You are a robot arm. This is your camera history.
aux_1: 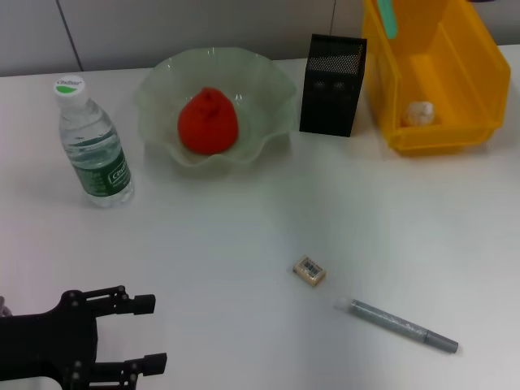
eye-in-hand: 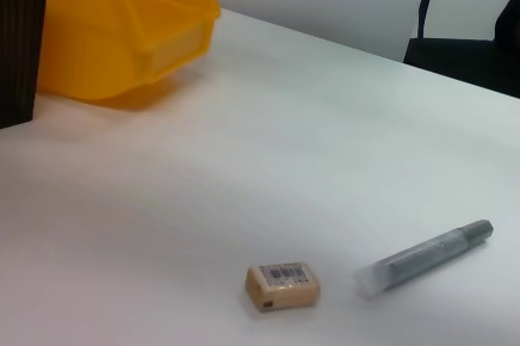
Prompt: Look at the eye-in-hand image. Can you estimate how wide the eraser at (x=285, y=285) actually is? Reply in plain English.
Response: A gripper closing on the eraser at (x=285, y=285) needs an opening of about 21 millimeters.

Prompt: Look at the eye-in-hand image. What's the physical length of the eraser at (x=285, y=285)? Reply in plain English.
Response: Based on the photo, the length of the eraser at (x=285, y=285) is estimated at 35 millimeters.

